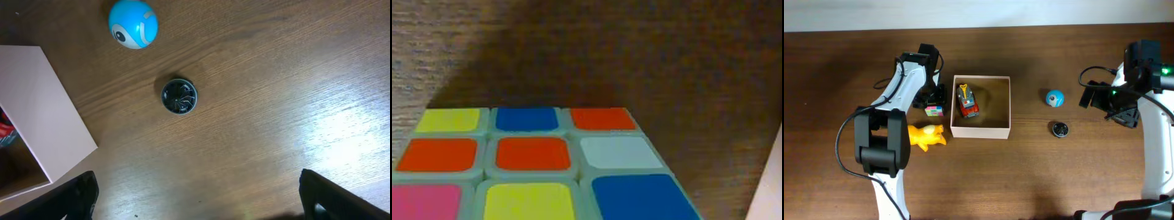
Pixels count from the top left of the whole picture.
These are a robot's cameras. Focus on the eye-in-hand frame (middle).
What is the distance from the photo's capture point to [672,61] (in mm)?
111

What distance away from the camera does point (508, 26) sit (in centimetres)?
10.1

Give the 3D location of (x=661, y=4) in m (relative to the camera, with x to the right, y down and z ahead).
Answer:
(0.018, -0.026, 0.106)

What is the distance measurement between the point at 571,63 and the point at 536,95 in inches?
0.50

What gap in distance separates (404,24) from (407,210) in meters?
0.06

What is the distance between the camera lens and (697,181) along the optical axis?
0.13 metres

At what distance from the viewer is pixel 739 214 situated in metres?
0.13

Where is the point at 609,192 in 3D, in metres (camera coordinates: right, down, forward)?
(0.004, 0.014, 0.069)

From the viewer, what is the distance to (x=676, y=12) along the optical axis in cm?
10.7

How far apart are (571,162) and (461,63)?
0.145ft

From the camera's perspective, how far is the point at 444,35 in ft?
0.33

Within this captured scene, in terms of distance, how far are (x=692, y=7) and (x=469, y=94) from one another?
0.06 m

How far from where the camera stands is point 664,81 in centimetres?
11.3

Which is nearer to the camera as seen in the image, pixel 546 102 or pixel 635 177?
pixel 635 177

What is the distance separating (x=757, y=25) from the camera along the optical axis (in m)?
0.11
